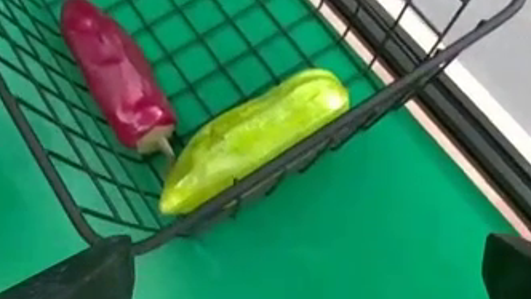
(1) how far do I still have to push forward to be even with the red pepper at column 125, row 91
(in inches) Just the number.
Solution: 8.5
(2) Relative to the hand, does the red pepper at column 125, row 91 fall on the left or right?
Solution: left
